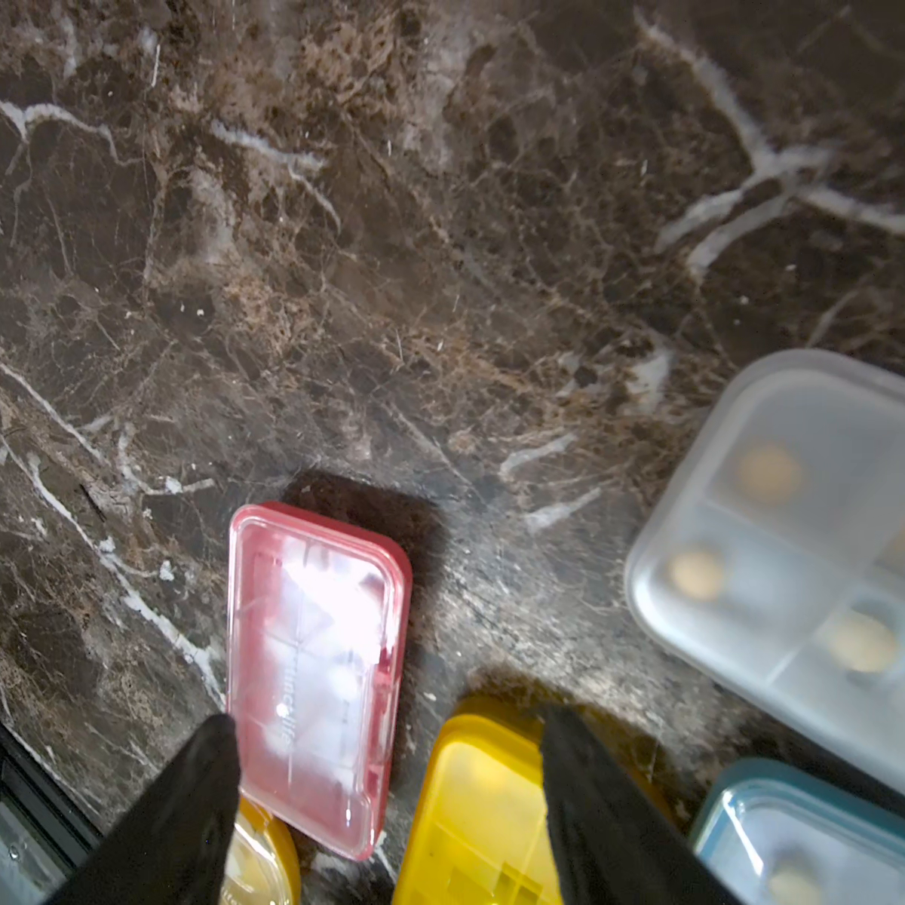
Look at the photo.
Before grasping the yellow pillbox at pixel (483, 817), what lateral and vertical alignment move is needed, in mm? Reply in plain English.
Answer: Roughly 27 mm right and 72 mm down.
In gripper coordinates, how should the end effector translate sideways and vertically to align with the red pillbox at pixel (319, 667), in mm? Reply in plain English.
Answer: The gripper should go 24 mm left and 47 mm down.
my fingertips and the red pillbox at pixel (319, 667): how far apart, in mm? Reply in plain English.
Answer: Roughly 77 mm.
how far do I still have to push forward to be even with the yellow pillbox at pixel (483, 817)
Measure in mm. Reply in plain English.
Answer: 28 mm.
